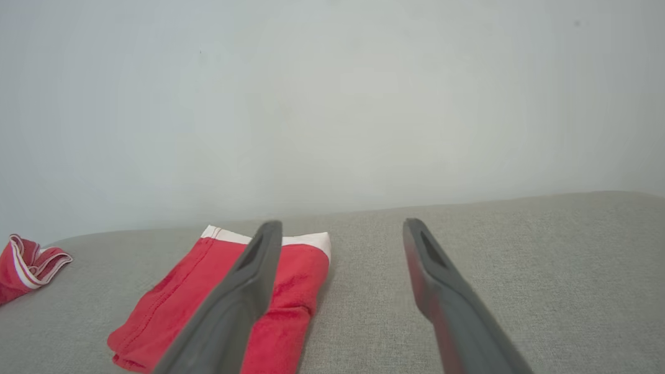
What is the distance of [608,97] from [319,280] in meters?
0.524

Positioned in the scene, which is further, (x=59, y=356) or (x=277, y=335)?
(x=59, y=356)

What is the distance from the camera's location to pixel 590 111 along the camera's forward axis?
1.521 feet

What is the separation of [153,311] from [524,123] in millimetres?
568

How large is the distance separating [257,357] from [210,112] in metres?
0.484

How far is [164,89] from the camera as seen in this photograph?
59.0 centimetres

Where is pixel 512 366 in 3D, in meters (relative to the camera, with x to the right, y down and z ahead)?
(0.036, 0.036, 0.055)

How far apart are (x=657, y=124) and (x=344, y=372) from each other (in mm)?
611

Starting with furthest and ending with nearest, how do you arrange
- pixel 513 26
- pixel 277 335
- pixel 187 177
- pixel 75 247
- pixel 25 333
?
pixel 187 177 > pixel 75 247 > pixel 513 26 > pixel 25 333 > pixel 277 335

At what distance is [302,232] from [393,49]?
314 mm

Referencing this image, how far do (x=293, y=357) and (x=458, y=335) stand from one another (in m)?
0.201

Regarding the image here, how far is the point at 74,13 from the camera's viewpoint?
0.562m

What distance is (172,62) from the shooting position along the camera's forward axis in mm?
566

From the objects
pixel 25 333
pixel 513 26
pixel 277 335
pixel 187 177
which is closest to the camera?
pixel 277 335

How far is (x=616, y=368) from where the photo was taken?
7.26 inches

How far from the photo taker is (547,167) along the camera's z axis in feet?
1.674

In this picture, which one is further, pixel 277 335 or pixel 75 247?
pixel 75 247

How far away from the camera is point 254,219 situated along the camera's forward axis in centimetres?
67.6

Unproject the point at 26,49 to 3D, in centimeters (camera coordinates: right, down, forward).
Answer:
(-57.6, -25.8, 60.9)

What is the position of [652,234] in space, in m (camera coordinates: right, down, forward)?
(0.354, 0.050, 0.298)

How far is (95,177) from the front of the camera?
0.711 metres

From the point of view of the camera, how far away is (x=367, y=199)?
0.604 meters
